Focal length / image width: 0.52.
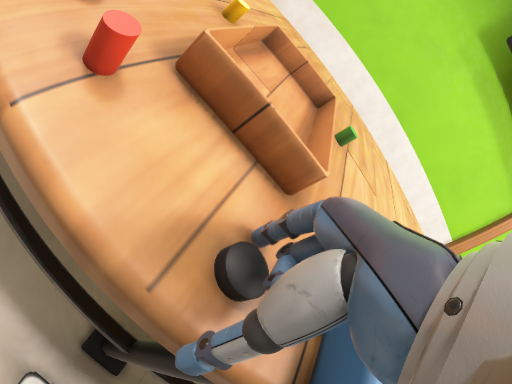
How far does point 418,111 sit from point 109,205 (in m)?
1.918

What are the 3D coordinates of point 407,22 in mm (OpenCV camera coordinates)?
(963, -1077, 1259)

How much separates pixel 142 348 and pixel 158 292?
43.6cm

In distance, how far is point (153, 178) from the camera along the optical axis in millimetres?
145

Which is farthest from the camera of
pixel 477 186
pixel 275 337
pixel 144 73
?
pixel 477 186

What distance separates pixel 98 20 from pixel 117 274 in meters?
0.191

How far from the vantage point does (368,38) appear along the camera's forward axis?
4.646 ft

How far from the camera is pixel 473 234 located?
1.721 metres

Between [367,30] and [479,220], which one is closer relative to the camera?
[367,30]

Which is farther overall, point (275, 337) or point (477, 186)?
point (477, 186)

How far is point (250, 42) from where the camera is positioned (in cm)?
34.5

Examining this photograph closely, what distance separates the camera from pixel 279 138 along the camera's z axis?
210 mm

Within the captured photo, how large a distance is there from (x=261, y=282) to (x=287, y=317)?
0.254 feet

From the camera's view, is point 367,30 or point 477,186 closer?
point 367,30

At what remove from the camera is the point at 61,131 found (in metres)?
0.110

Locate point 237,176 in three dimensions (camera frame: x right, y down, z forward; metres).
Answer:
(-0.014, -0.012, 0.203)

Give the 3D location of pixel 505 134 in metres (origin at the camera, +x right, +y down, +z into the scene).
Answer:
(1.811, -0.417, 1.295)

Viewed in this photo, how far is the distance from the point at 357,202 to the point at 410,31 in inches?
71.78

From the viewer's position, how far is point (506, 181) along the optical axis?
1.434 metres

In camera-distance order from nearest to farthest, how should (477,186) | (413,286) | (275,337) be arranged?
(413,286)
(275,337)
(477,186)

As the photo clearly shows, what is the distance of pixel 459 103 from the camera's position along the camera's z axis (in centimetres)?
136.9

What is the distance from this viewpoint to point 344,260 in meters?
0.078

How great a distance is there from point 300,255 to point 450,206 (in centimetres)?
221.8
